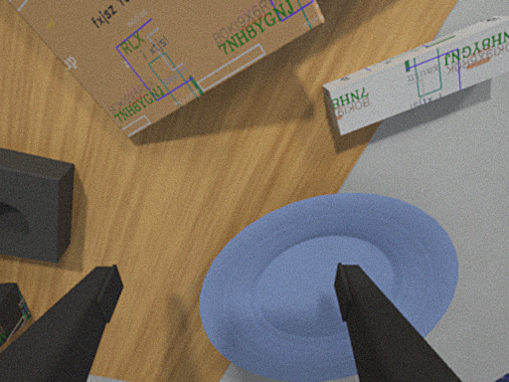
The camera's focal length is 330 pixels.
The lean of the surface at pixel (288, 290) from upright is 90°.
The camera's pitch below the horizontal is 61°.
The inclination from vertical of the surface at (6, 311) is 0°.
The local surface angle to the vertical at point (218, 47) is 71°.
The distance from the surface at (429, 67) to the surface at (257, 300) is 0.152 m.
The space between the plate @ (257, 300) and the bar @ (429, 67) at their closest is 0.028 m.
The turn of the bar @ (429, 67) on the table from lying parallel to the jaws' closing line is 21°.
